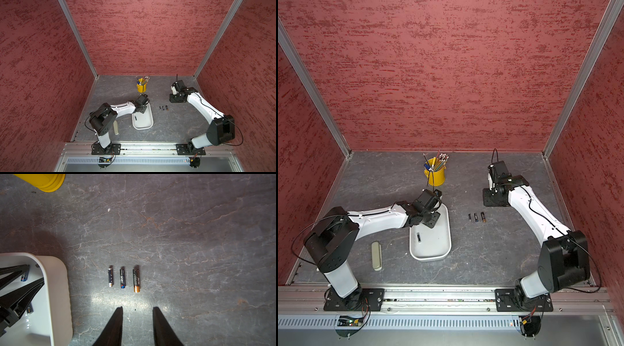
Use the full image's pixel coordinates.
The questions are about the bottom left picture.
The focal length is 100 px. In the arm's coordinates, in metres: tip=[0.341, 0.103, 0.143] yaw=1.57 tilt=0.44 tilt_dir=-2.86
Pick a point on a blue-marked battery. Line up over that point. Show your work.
Blue-marked battery: pixel (24, 276)
Spot straight below the gripper: (144, 278)
Gap right in the image ≈ -0.311 m
Gap up in the image ≈ -0.002 m
Image right, in the arm's axes = (cos(yaw), sin(yaw)) = (cos(1.57), sin(1.57)) = (0.001, 1.000)
Image up, in the arm's axes = (-sin(yaw), cos(yaw)) = (-1.000, 0.001)
Move = gap right * image right + gap up * image up = -0.311 * (0.001, 1.000) + (-0.002) * (-1.000, 0.001) = (0.002, -0.311) m
New position = tip + move = (0.341, 0.103) + (0.002, -0.311) = (0.343, -0.208) m
Length of the move = sqrt(0.002^2 + (-0.311)^2) = 0.311 m
Lined up already (within 0.02 m)? 0.311 >= 0.02, so no
